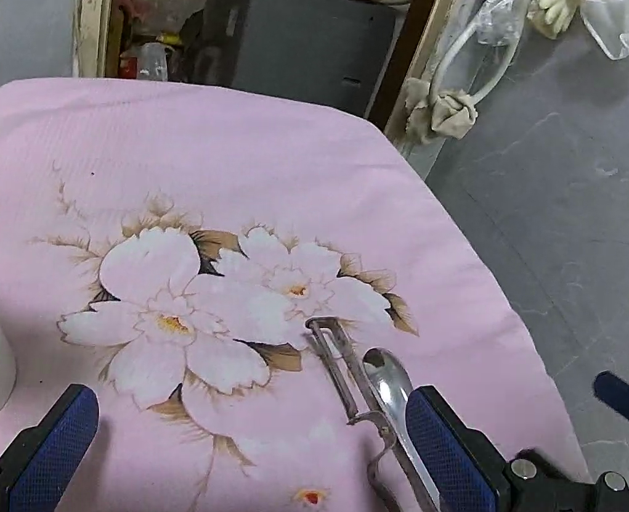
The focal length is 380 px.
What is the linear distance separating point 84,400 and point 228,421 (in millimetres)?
59

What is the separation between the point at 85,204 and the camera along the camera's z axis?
0.629 feet

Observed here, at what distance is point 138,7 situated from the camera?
1253 millimetres

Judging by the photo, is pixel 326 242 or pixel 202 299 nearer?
pixel 202 299

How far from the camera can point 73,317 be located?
14.4 centimetres

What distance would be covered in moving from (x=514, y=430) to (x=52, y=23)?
2.556 feet

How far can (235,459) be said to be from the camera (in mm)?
123

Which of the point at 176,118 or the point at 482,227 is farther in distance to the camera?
the point at 482,227

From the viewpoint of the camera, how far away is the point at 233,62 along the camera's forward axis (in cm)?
97.3

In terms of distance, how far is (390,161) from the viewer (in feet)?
1.278

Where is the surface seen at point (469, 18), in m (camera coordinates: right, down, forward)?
(0.369, -0.529, 0.680)

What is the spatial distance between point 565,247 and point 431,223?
1.589 feet

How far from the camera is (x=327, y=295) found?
211mm

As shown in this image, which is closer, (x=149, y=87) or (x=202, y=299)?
(x=202, y=299)

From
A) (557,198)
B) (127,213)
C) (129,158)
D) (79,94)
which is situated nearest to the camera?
(127,213)

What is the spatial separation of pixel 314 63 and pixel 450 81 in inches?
18.35

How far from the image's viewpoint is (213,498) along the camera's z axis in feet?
0.361

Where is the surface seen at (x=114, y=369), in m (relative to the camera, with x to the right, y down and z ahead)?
(-0.079, 0.045, 0.133)

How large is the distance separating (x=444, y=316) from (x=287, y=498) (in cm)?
15.7

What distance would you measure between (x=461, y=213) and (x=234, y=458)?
2.823 ft

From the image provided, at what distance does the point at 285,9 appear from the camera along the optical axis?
0.884 metres

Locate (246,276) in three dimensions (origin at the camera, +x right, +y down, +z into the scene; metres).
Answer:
(-0.036, 0.011, 0.197)

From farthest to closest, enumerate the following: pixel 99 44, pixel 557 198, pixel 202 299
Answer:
pixel 557 198
pixel 99 44
pixel 202 299
